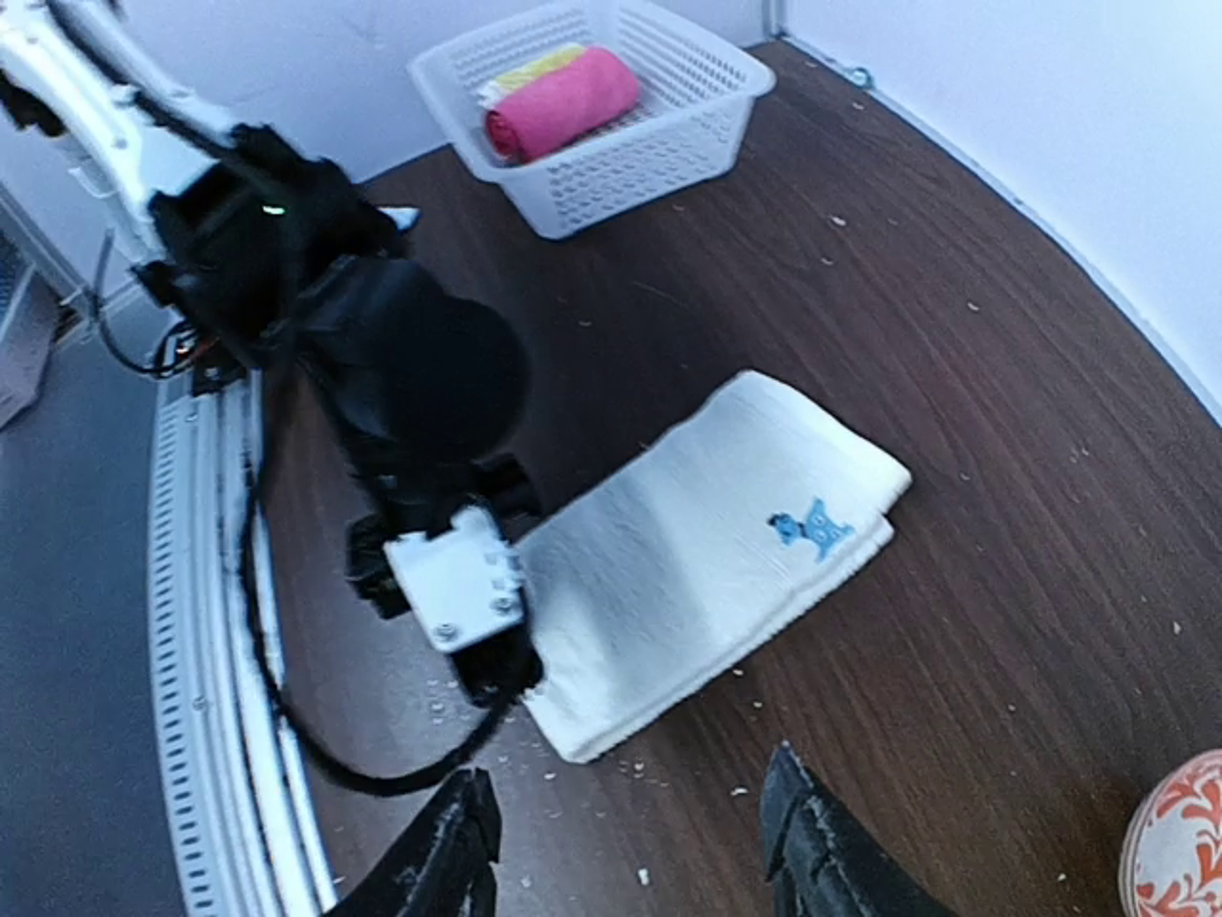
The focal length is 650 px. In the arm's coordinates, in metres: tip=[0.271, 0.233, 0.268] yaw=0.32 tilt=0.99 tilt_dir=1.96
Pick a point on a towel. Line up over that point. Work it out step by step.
Towel: pixel (707, 545)
Spot straight below the gripper: (689, 818)
Offset right in the image ≈ 0.018 m
Offset up in the image ≈ 0.154 m
Image right, in the arm's axes = (cos(yaw), sin(yaw)) = (cos(0.32), sin(0.32)) = (0.949, 0.315)
Image up, in the arm's axes = (-sin(yaw), cos(yaw)) = (-0.315, 0.949)
Move = offset right · image right + offset up · image up = 0.018 · (0.949, 0.315) + 0.154 · (-0.315, 0.949) = (-0.031, 0.152) m
Goal = tip + move = (0.271, 0.233) + (-0.031, 0.152) = (0.240, 0.385) m
Distance to move = √((-0.031)² + 0.152²) = 0.155 m
Lined up already (within 0.02 m)? 0.155 ≥ 0.02, so no
